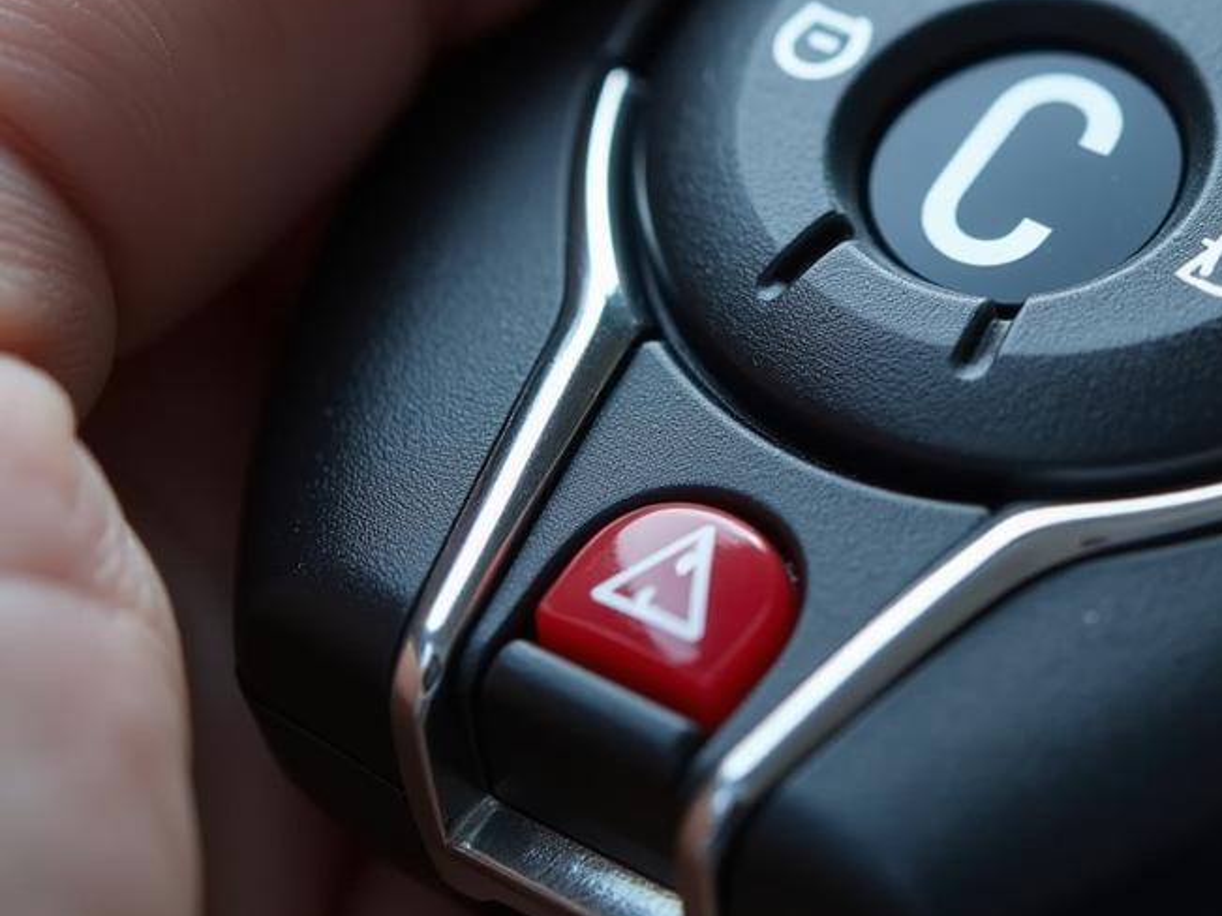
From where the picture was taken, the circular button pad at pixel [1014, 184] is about 146 millimetres away.
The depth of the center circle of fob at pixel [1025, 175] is 146 millimetres.
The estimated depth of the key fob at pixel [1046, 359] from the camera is 138 millimetres.
